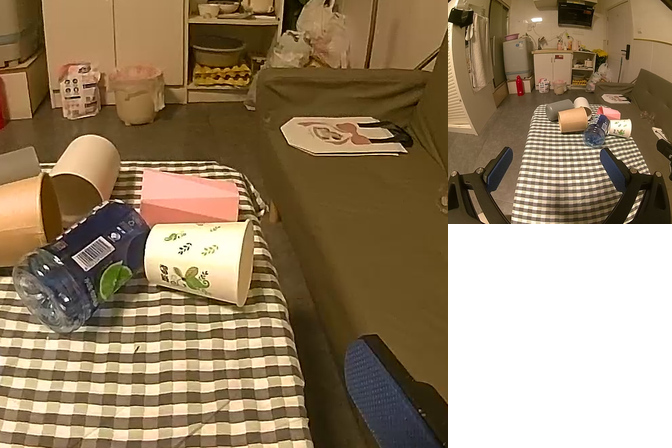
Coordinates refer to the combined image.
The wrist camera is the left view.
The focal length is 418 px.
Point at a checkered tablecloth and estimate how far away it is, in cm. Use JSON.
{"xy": [107, 436], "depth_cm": 24.8}
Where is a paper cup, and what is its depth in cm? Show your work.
Position in the image: (205, 261)
Edge pixels: (196, 296), (200, 223)
Span in the image = sqrt((200 - 196)^2 + (296 - 223)^2) = 73 px
Real span: about 5.8 cm
Depth = focal length * real span / span in the image = 418 * 5.8 / 73 = 33.2 cm
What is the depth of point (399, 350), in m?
0.531
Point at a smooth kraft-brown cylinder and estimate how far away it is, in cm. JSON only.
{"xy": [2, 226], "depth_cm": 33.9}
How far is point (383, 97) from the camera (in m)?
1.136
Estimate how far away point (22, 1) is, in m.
1.738
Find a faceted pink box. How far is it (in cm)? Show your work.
Position in the image: (188, 195)
Edge pixels: (141, 197), (238, 197)
Span in the image = 238 - 141 = 97 px
Real span: about 9.4 cm
Depth = focal length * real span / span in the image = 418 * 9.4 / 97 = 40.5 cm
